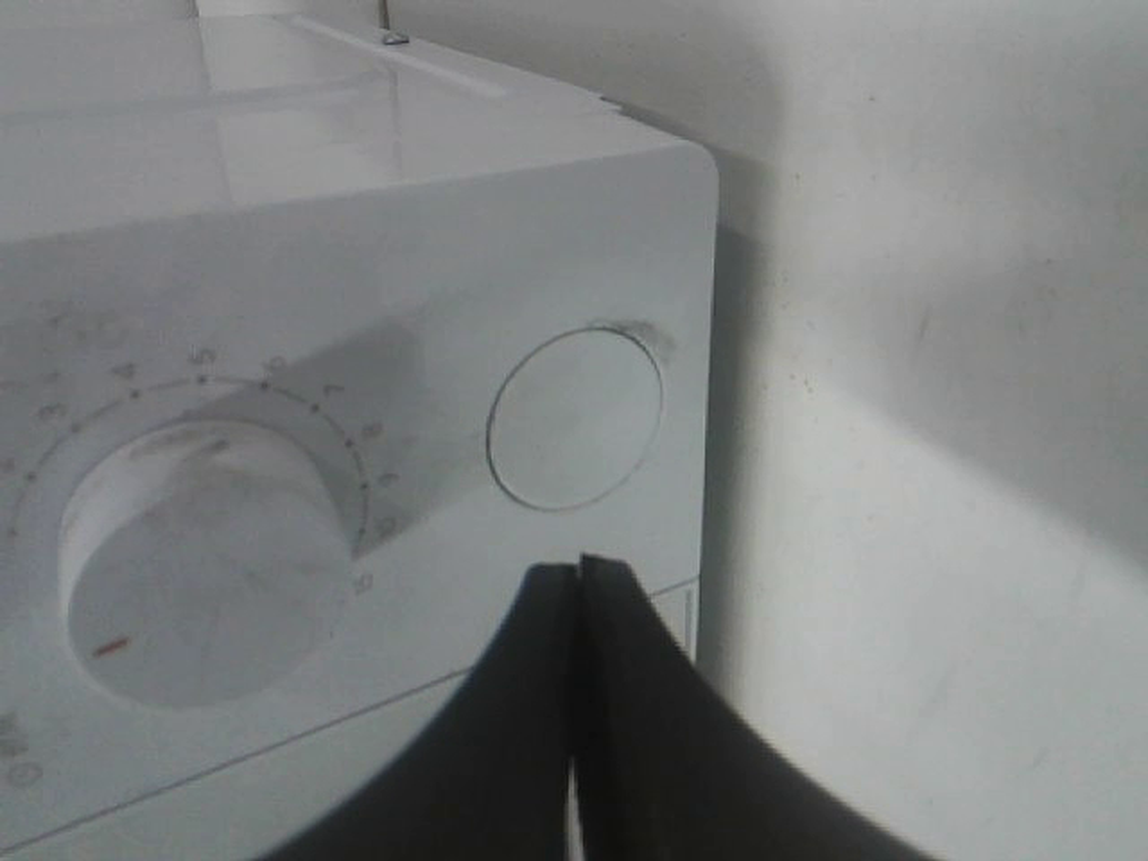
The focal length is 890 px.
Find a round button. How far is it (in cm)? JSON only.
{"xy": [576, 417], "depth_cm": 15.8}
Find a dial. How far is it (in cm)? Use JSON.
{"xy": [196, 556], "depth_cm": 11.8}
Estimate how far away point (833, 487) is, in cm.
17.2
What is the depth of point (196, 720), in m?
0.148
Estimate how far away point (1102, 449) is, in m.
0.121
